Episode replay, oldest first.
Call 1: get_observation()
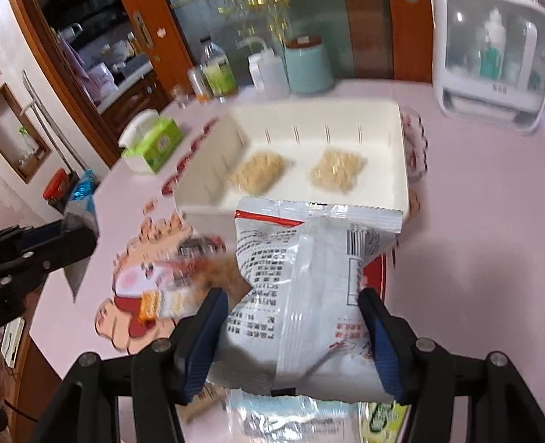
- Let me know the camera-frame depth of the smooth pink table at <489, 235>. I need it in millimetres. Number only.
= 287
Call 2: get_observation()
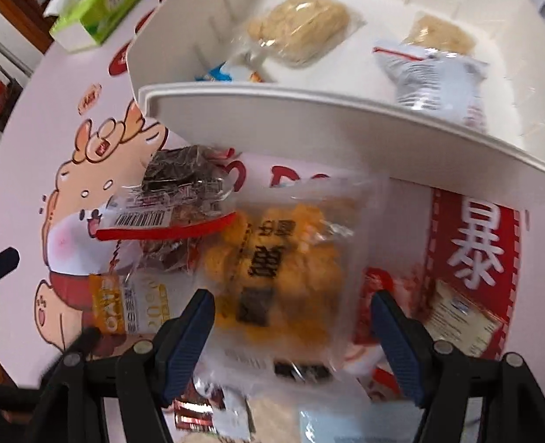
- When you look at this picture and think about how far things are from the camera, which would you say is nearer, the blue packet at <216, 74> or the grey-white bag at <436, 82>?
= grey-white bag
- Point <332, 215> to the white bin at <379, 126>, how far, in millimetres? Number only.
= 48
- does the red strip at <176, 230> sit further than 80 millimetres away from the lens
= Yes
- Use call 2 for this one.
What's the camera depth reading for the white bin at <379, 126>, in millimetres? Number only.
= 107
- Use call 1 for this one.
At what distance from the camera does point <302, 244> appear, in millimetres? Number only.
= 98
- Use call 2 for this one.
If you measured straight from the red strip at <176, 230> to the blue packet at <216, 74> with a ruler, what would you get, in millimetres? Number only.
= 122
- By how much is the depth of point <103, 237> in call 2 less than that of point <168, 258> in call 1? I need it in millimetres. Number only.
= 285
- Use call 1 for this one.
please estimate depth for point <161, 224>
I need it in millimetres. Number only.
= 472
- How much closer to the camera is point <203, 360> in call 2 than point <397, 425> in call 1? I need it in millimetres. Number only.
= 67
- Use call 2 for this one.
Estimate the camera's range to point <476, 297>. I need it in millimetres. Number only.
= 150
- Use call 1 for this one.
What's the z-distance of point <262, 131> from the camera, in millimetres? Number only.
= 505
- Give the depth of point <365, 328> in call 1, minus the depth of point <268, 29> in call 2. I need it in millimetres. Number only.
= -92
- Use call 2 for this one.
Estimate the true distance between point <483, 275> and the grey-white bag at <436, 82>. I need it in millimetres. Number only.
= 142
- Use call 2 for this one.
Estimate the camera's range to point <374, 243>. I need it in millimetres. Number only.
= 168
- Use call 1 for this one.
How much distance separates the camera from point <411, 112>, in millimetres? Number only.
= 481
